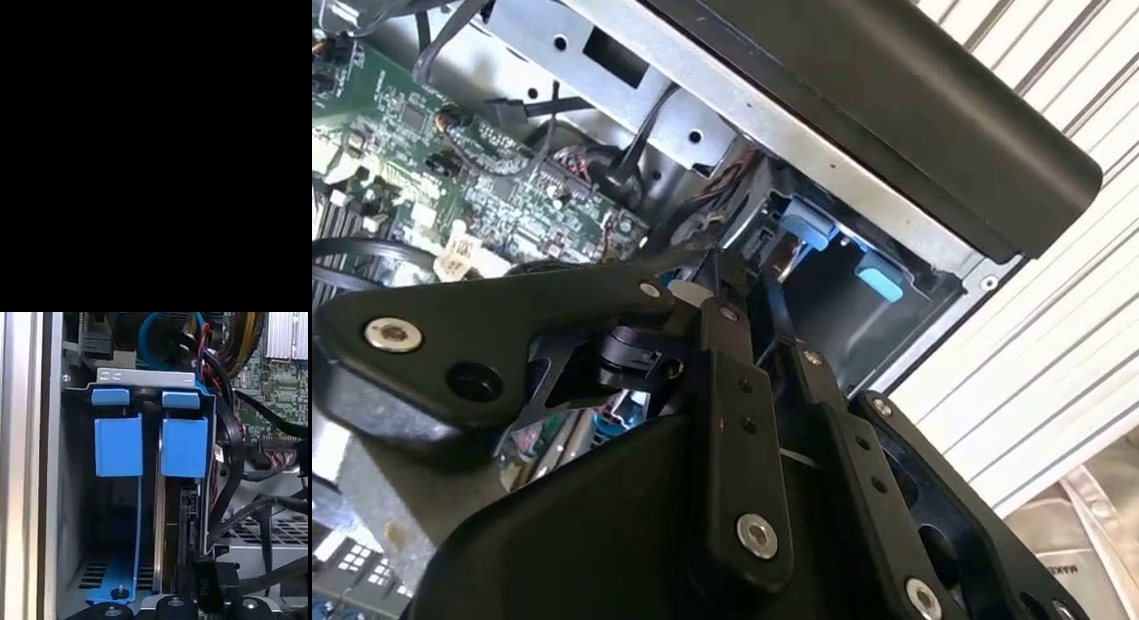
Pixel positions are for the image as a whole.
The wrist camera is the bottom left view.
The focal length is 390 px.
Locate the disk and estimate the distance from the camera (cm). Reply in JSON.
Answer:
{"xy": [182, 442], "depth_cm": 17.5}

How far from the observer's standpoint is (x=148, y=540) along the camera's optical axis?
0.219 meters

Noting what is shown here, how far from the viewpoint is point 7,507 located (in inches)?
12.97

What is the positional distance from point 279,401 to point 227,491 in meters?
0.126

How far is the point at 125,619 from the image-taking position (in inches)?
4.32

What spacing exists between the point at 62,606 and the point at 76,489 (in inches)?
2.58

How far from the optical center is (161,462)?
176 millimetres

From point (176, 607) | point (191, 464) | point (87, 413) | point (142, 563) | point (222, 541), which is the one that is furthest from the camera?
point (222, 541)

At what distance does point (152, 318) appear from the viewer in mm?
227

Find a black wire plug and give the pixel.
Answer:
(204, 574)

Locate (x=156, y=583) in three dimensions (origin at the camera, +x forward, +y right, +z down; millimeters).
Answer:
(189, 1, 57)

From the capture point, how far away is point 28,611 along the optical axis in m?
0.336

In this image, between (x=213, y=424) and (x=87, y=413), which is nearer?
(x=213, y=424)

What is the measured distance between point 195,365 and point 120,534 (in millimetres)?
153

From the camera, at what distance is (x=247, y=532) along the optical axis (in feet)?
0.852

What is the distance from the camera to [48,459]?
0.533ft

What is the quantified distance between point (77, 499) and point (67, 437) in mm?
57

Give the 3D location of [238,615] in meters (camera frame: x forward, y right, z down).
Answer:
(0.111, 0.024, 0.043)
